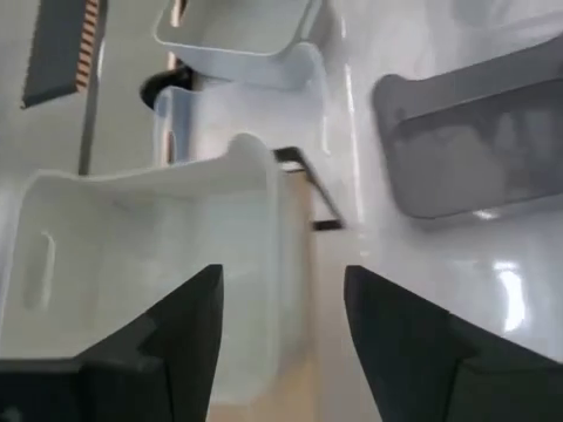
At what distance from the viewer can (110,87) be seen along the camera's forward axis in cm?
180.6

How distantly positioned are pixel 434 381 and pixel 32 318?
281mm

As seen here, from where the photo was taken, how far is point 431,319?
2.92 inches

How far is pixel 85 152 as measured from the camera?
175.8 centimetres

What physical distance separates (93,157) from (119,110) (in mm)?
254

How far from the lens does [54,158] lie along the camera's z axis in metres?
1.824

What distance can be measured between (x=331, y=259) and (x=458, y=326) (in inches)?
13.40

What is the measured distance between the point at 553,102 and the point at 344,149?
19.5cm

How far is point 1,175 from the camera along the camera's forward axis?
6.393 ft

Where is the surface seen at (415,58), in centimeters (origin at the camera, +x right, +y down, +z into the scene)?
(14.7, -16.9, 43.1)

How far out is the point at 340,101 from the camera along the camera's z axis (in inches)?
17.70

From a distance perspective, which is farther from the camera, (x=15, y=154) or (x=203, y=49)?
(x=15, y=154)

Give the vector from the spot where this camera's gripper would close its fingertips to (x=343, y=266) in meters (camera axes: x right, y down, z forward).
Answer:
(0.062, 0.038, 0.295)

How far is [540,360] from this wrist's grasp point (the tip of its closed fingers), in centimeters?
6.2

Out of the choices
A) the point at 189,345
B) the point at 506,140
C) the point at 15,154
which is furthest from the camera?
the point at 15,154

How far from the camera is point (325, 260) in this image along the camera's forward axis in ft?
1.354

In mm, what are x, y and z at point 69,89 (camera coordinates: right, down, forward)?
(-1117, -641, 1910)

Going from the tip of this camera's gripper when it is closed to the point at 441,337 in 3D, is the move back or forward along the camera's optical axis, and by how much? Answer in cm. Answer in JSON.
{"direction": "back", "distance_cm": 4.3}

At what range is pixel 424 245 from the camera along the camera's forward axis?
0.383m

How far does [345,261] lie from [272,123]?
0.632 ft

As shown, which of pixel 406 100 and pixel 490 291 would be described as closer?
pixel 490 291

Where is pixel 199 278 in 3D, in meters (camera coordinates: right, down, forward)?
(-0.021, 0.017, 0.093)

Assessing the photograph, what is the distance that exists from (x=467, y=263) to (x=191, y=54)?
39.3cm

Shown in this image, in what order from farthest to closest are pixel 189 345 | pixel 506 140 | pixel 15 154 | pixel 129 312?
pixel 15 154, pixel 506 140, pixel 129 312, pixel 189 345

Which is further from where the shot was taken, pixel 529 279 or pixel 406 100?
pixel 406 100

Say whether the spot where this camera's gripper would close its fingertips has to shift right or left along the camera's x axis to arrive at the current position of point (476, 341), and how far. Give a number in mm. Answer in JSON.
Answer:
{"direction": "right", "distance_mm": 32}

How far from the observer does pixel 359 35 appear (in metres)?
0.461
